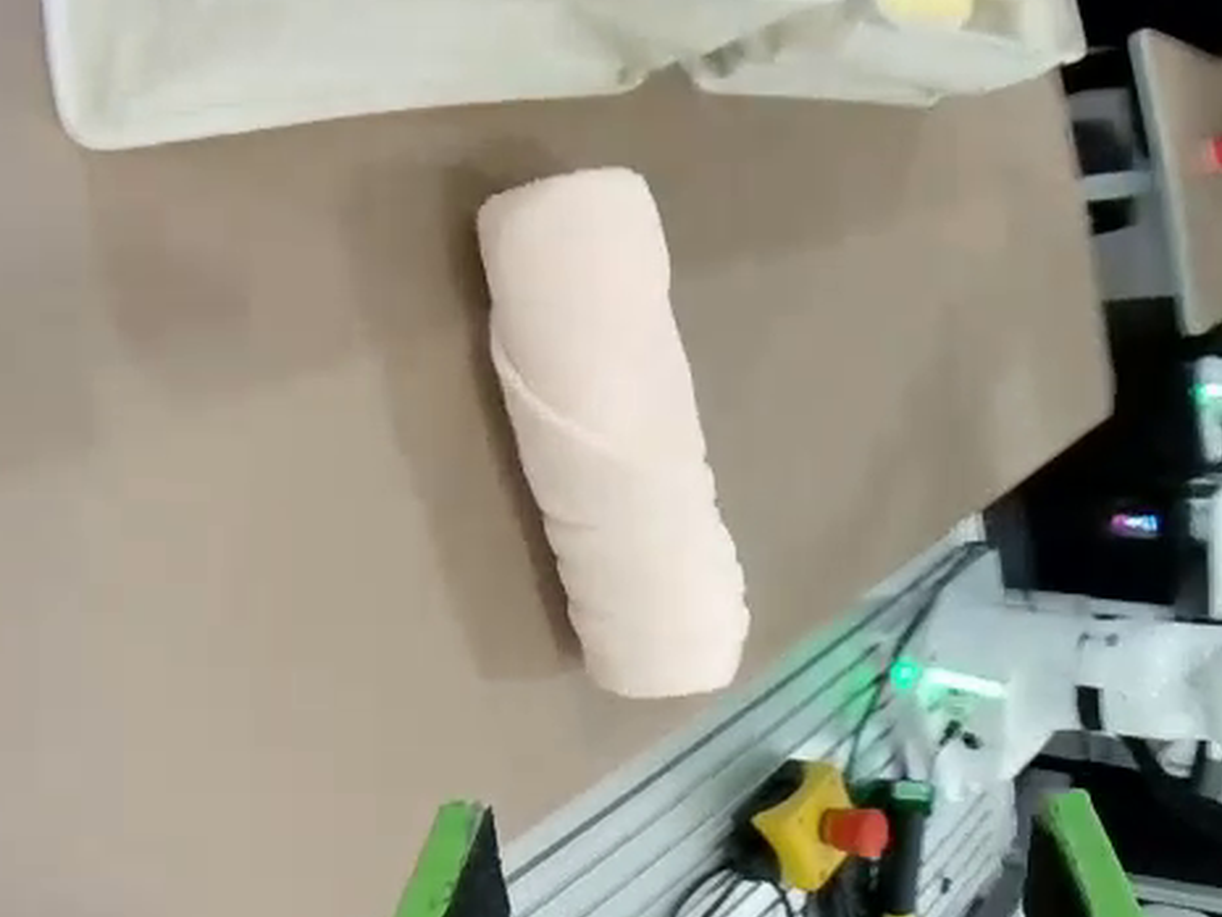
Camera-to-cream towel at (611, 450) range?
around 35.8 centimeters
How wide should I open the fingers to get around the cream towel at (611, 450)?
around 7.3 centimeters
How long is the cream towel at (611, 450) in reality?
around 21.2 centimeters
